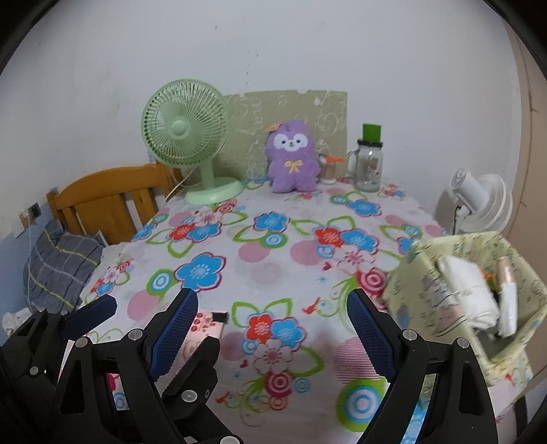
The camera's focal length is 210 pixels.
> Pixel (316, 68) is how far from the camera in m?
0.471 metres
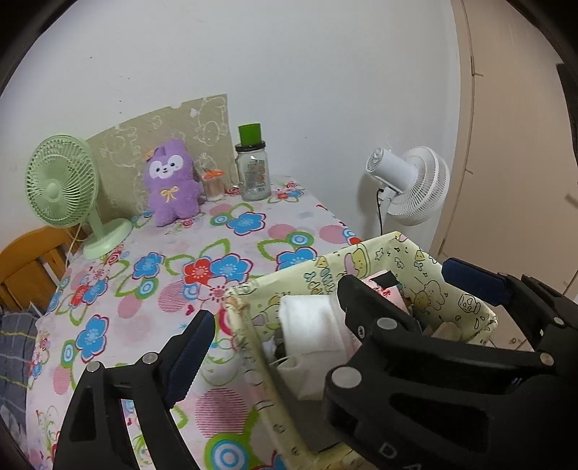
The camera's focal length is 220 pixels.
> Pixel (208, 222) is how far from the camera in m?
0.465 metres
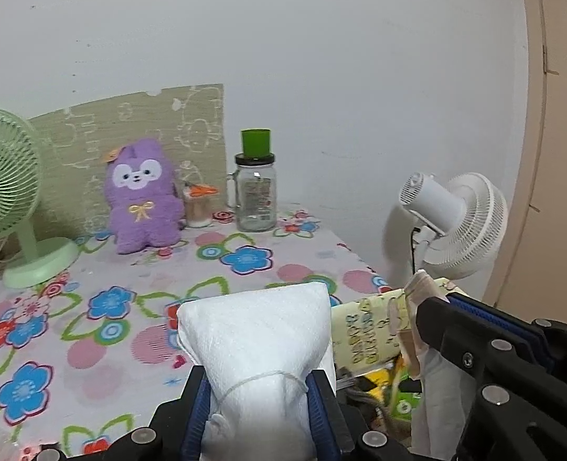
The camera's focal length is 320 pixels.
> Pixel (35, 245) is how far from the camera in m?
0.476 metres
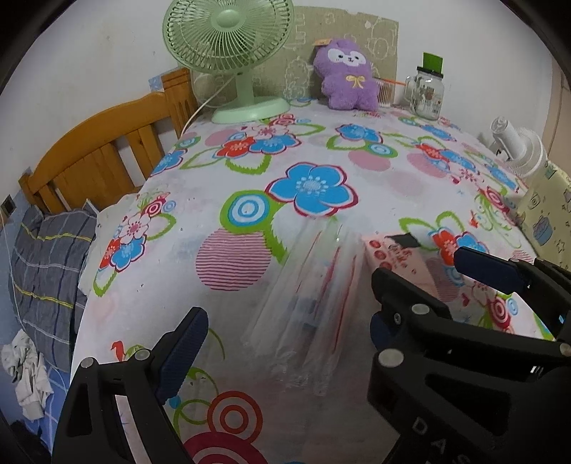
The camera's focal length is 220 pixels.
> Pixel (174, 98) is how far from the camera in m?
0.395 metres
